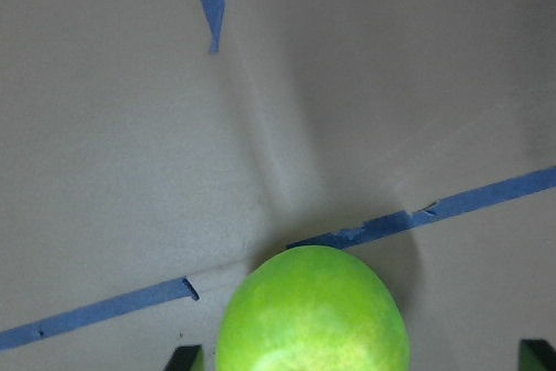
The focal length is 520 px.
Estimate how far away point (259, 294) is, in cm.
19.9
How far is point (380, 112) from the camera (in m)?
0.230
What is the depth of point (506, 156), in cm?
23.3
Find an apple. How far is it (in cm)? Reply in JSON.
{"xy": [313, 340], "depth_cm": 18.8}
